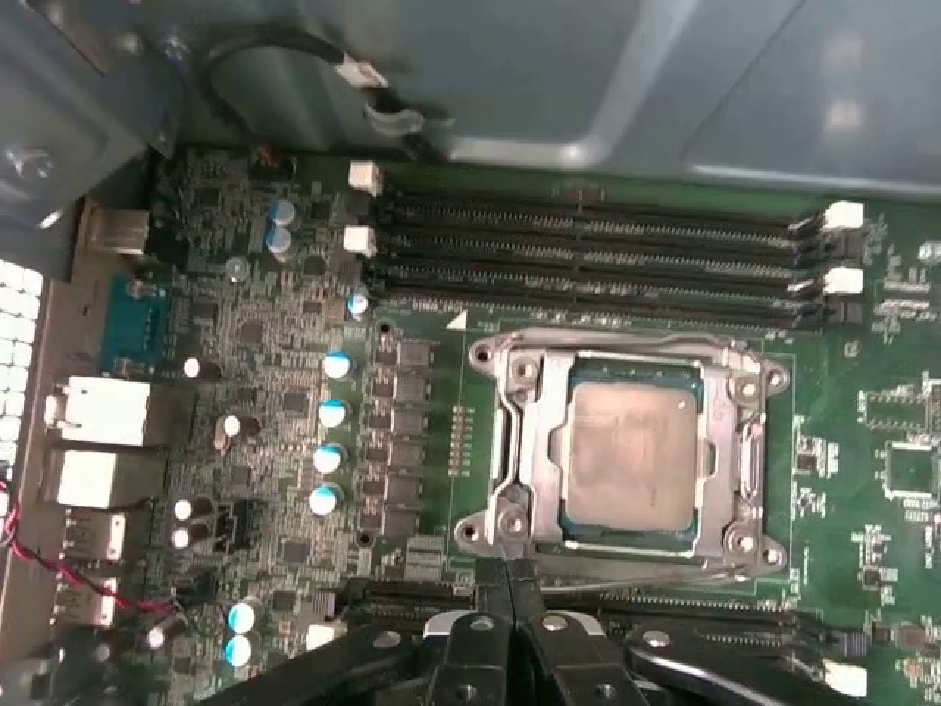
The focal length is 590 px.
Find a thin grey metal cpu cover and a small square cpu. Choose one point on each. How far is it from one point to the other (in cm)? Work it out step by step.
Thin grey metal cpu cover: pixel (518, 386), depth ~ 18.0 cm
Small square cpu: pixel (631, 452), depth ~ 17.5 cm
Offset in the image plane ~ 3.9 cm
Depth offset = 18.0 - 17.5 = 0.5 cm
Total distance = sqrt(offset in the image plane**2 + depth offset**2) = sqrt(3.9**2 + 0.5**2) = 3.9 cm
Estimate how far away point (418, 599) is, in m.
0.176
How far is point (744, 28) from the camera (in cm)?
12.4
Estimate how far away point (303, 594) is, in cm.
17.7
